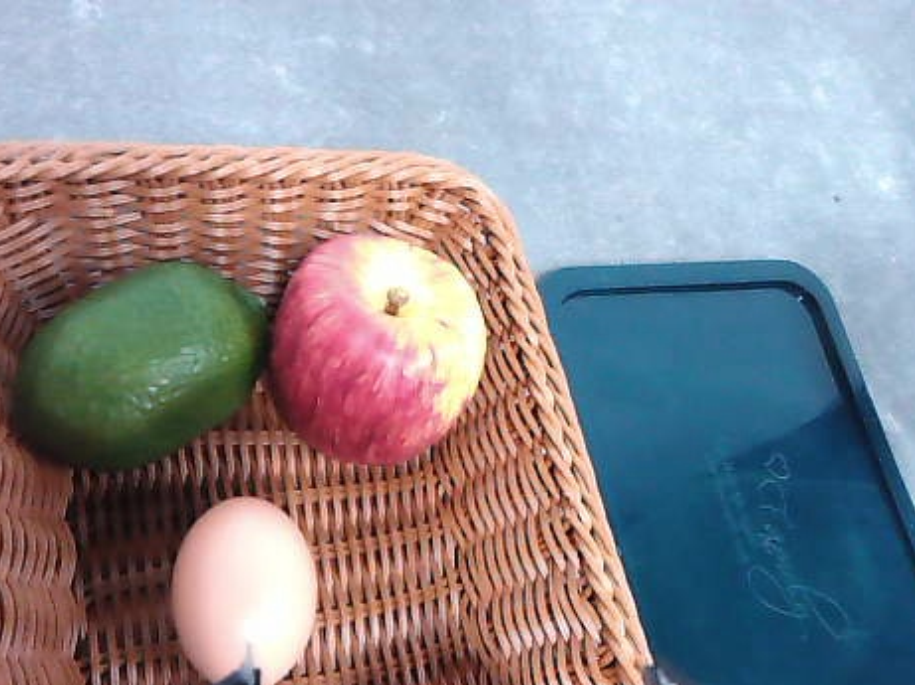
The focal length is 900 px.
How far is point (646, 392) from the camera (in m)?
0.401
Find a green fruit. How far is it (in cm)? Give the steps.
Position in the image: (153, 358)
Edges: (20, 432), (261, 302)
Size in the image = √((261 - 20)² + (432 - 302)²) = 274 px
True size ≈ 8.5 cm
Distance = focal length · true size / size in the image = 900 · 8.5 / 274 = 27.9 cm
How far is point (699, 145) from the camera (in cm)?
47.8
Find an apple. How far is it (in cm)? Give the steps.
Position in the image: (380, 332)
Edges: (341, 457), (412, 244)
Size in the image = √((412 - 341)² + (457 - 244)²) = 225 px
True size ≈ 7.5 cm
Distance = focal length · true size / size in the image = 900 · 7.5 / 225 = 30.0 cm
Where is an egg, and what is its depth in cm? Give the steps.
Position in the image: (243, 586)
Edges: (173, 582), (315, 598)
Size in the image = √((315 - 173)² + (598 - 582)²) = 143 px
True size ≈ 4.2 cm
Distance = focal length · true size / size in the image = 900 · 4.2 / 143 = 26.4 cm
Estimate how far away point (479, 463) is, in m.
0.329
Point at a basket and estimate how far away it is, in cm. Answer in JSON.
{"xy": [467, 560], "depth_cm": 32.9}
